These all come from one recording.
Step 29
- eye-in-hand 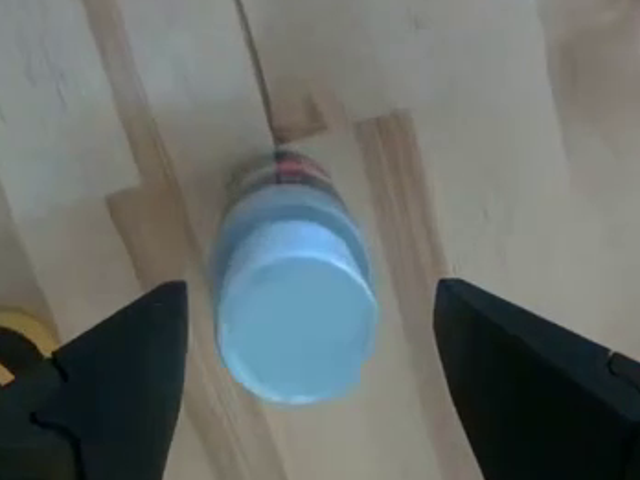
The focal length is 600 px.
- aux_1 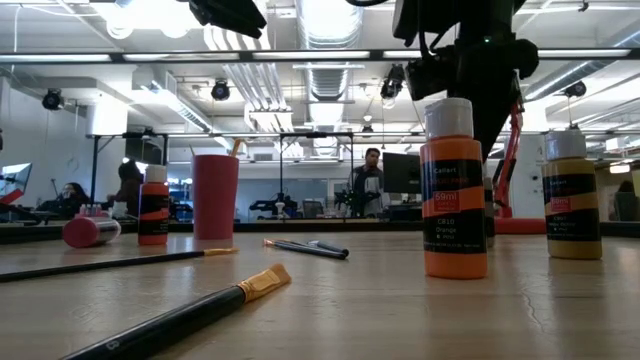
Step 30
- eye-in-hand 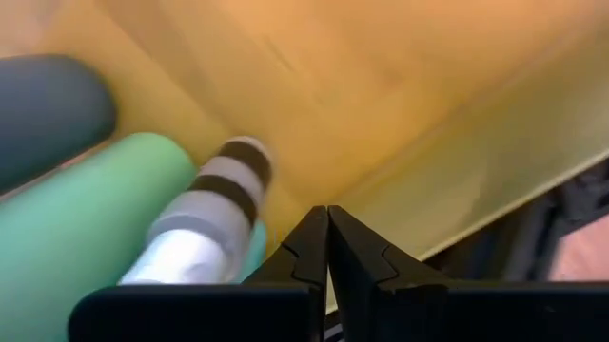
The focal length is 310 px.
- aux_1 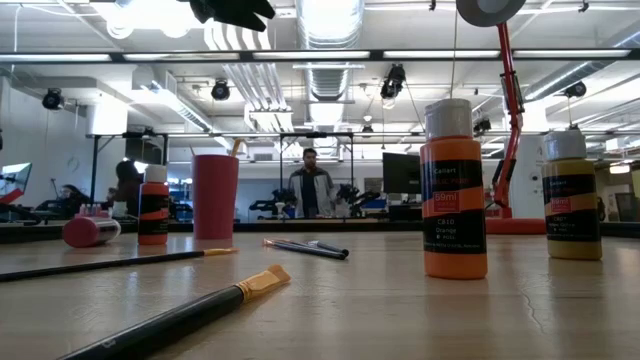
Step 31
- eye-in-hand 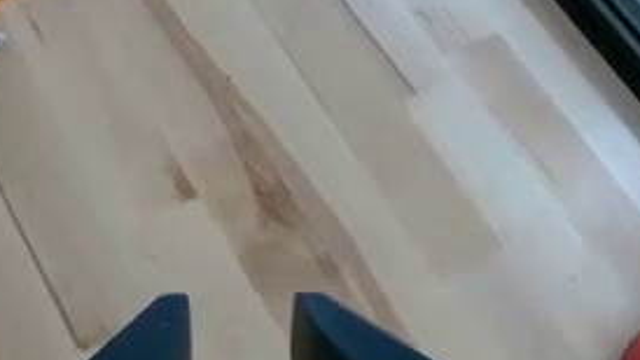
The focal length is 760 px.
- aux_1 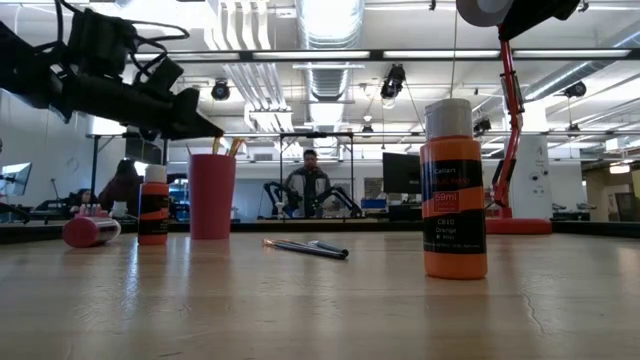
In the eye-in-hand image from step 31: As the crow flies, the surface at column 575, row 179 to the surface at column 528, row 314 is 9 cm.
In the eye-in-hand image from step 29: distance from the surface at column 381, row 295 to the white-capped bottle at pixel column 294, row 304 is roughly 11 cm
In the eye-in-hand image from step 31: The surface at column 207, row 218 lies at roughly 37 cm from the camera.
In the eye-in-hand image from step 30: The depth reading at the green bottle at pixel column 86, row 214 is 11 cm.
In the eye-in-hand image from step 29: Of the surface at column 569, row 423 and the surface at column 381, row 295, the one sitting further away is the surface at column 381, row 295.
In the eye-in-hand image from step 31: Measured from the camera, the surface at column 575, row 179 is 45 cm away.
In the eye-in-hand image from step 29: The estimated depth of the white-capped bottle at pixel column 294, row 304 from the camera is 10 cm.
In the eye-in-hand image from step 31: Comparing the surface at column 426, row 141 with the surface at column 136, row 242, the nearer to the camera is the surface at column 136, row 242.
